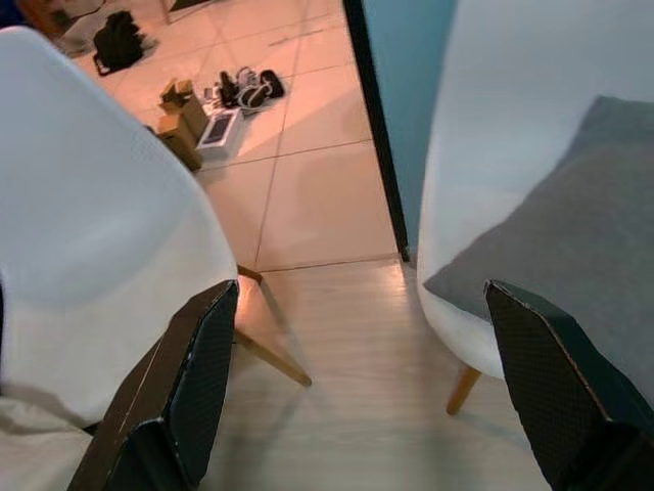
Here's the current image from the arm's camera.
Question: Looking at this photo, would you say point (59, 325) is nearer to the camera than point (273, 287)? (Y/N)
Answer: Y

Question: What distance separates point (474, 75) from the camera? Answer in centimeters. Spell it out.
Answer: fifty-nine centimetres

Question: Pick the nearer of point (333, 348) and point (511, 274).
Answer: point (511, 274)

